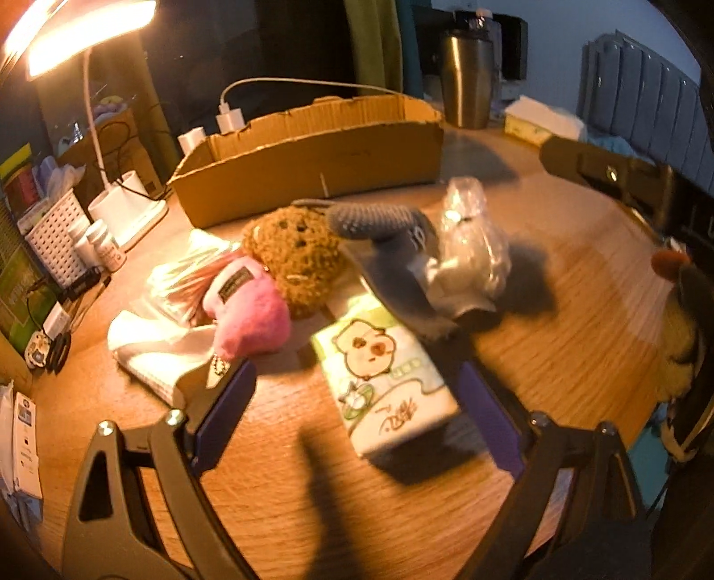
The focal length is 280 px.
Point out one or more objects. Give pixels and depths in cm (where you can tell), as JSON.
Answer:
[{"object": "open cardboard box", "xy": [312, 156], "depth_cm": 20.9}, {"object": "white cloth", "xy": [151, 352], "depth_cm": 14.1}, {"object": "brown knitted plush", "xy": [296, 254], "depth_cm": 15.4}, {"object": "white basket", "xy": [53, 236]}, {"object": "grey glove", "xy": [383, 250], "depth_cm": 14.5}, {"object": "pink plush", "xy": [250, 312], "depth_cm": 13.7}]

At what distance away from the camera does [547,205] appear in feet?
0.695

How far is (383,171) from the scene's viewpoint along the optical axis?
0.763 ft

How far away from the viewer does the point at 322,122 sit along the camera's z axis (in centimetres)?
29.0

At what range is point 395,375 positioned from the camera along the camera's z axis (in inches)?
4.24

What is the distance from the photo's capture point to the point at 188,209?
8.97 inches

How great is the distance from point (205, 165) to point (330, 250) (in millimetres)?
245

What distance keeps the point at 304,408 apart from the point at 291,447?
0.022m

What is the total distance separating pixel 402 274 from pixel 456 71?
356mm

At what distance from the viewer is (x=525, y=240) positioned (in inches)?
7.33

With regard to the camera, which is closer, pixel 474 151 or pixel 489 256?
pixel 489 256

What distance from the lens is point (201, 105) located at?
538 millimetres

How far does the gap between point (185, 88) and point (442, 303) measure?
31.81 inches

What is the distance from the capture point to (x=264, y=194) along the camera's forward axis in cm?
23.5

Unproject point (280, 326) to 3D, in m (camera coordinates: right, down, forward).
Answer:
(-0.039, 0.020, 0.140)

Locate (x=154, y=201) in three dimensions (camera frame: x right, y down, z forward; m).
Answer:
(-0.289, -0.125, 0.302)

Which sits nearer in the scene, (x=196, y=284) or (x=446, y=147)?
(x=196, y=284)

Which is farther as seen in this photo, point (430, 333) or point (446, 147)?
point (446, 147)
